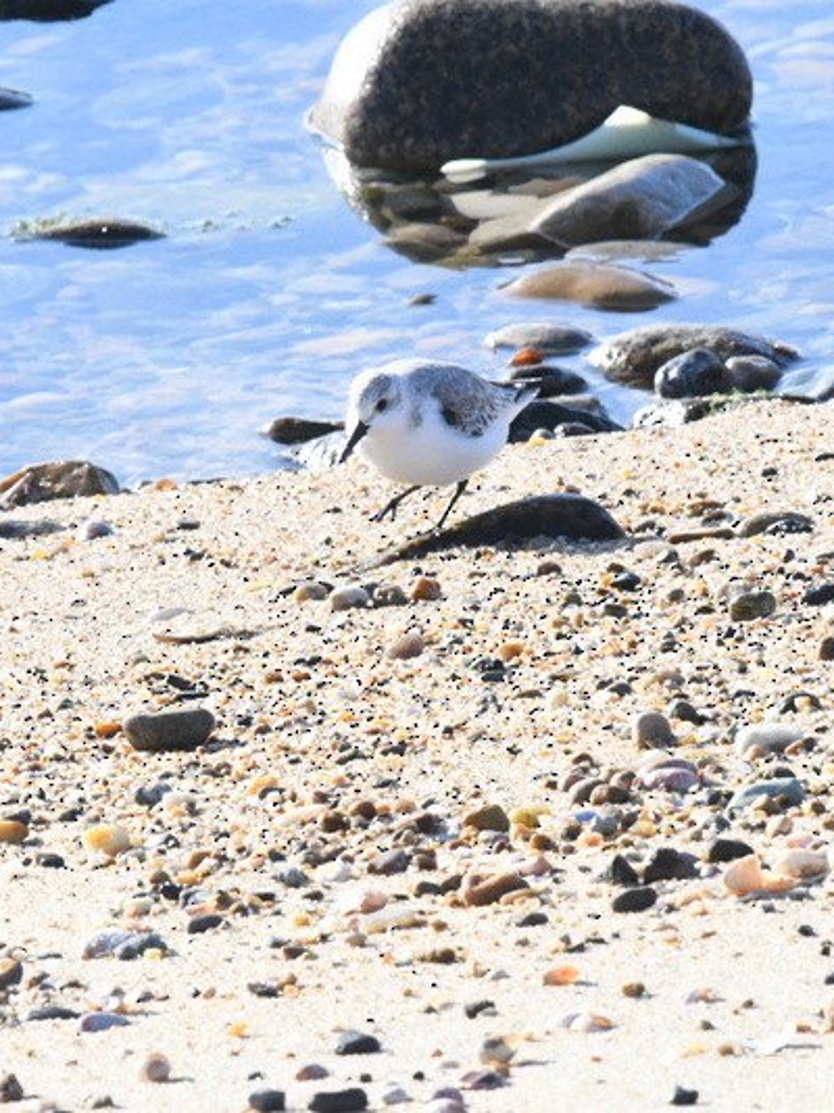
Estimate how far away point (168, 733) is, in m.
11.641
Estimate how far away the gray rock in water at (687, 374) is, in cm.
2196.9
